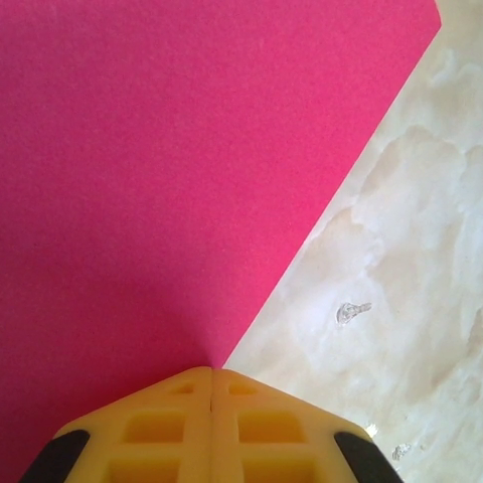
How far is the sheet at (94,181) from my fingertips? 5.6 centimetres
